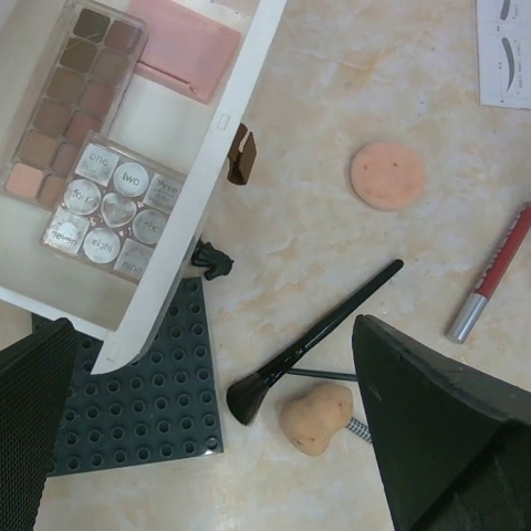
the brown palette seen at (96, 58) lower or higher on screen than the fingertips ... higher
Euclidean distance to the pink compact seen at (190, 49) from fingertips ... 0.221 m
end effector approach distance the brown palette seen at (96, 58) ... 0.203 m
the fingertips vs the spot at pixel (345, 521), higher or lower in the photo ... higher
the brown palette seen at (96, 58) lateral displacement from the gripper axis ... 0.072 m to the left
